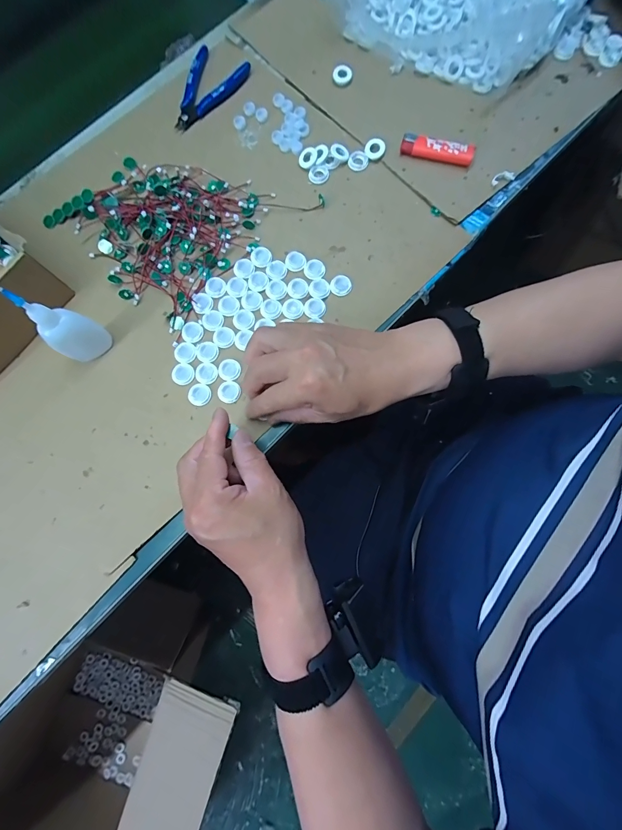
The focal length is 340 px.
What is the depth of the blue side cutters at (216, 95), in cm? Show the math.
Edge pixels: (207, 48), (176, 128)
Real size ≈ 10.4 cm
Size in pixels = √((207 - 176)² + (128 - 48)²) = 86 px
Distance from the camera = focal length × real size / size in pixels = 340 × 10.4 / 86 = 41.1 cm
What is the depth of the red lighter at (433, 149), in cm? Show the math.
Edge pixels: (401, 143), (474, 156)
Real size ≈ 8.5 cm
Size in pixels = √((474 - 401)² + (156 - 143)²) = 74 px
Distance from the camera = focal length × real size / size in pixels = 340 × 8.5 / 74 = 39.1 cm
